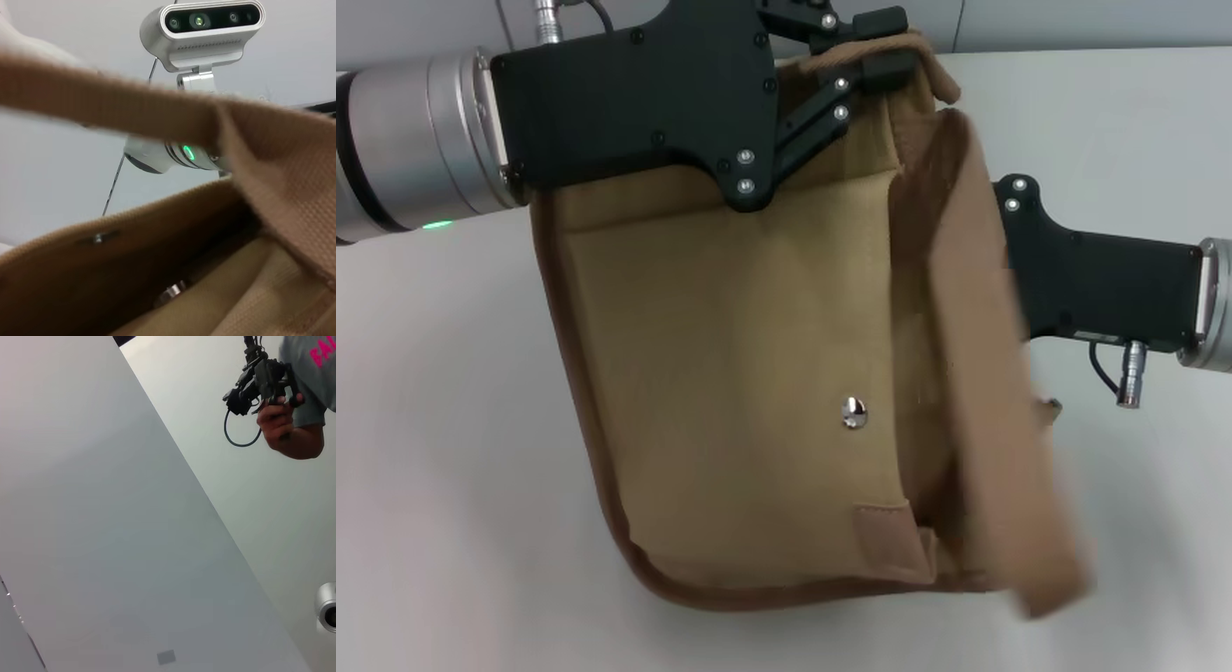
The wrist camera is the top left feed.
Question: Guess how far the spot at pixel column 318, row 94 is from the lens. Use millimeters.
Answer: approximately 864 mm

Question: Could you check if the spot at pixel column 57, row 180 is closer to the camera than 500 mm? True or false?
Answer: false

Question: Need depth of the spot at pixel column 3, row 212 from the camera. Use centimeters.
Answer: approximately 77.9 cm

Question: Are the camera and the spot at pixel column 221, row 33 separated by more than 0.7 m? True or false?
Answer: false

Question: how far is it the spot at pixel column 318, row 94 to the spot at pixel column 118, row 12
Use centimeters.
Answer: approximately 42.9 cm

